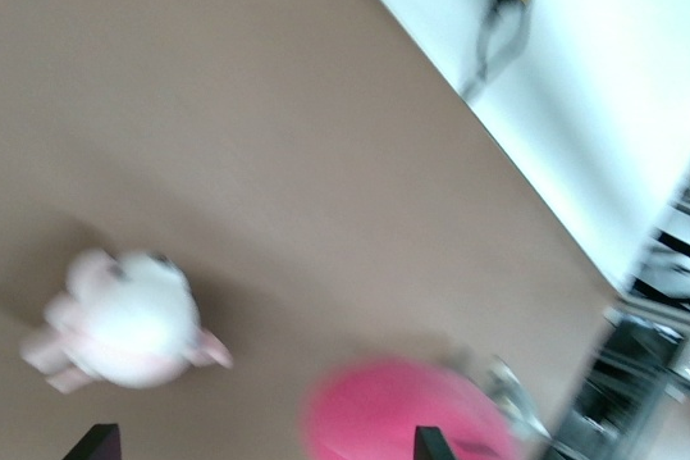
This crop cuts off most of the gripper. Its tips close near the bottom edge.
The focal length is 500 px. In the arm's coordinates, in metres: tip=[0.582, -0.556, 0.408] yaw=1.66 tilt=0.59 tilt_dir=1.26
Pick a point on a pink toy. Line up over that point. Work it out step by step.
Pink toy: pixel (364, 411)
Going straight down, the gripper lands at: (73, 228)
Error right in the image ≈ 0.095 m
Error up in the image ≈ -0.054 m
Image right, in the arm's axes = (cos(yaw), sin(yaw)) = (cos(1.66), sin(1.66)) = (-0.089, 0.996)
Image up, in the arm's axes = (-sin(yaw), cos(yaw)) = (-0.996, -0.089)
Move = error right * image right + error up * image up = 0.095 * (-0.089, 0.996) + (-0.054) * (-0.996, -0.089) = (0.045, 0.099) m
Goal = tip + move = (0.582, -0.556) + (0.045, 0.099) = (0.627, -0.457) m
Length of the move = sqrt(0.045^2 + 0.099^2) = 0.109 m
Lined up before the move (within 0.02 m)? 0.109 >= 0.02, so no
